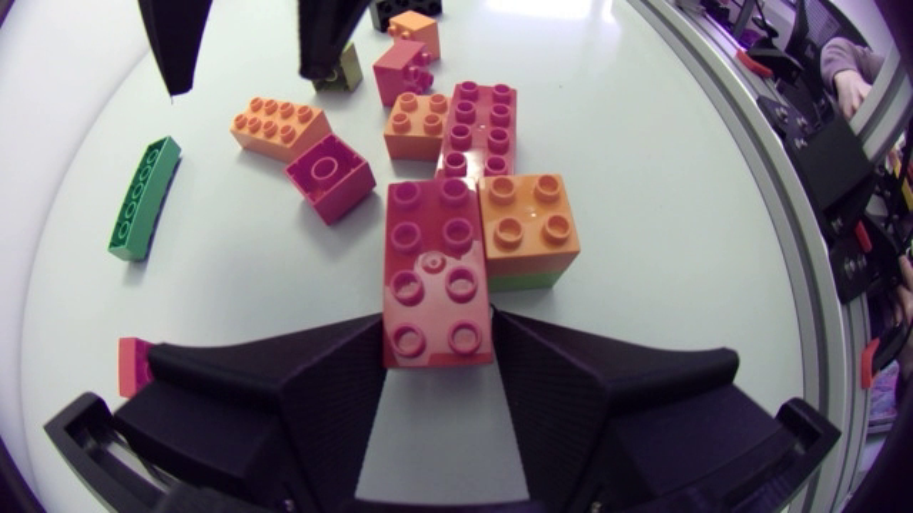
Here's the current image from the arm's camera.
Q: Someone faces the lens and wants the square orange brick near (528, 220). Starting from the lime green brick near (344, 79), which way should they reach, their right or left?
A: left
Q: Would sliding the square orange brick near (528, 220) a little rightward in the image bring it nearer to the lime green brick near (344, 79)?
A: no
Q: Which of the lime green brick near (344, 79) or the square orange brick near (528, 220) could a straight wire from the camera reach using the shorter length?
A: the square orange brick
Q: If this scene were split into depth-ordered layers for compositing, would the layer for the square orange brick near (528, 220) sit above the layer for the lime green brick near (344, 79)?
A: yes
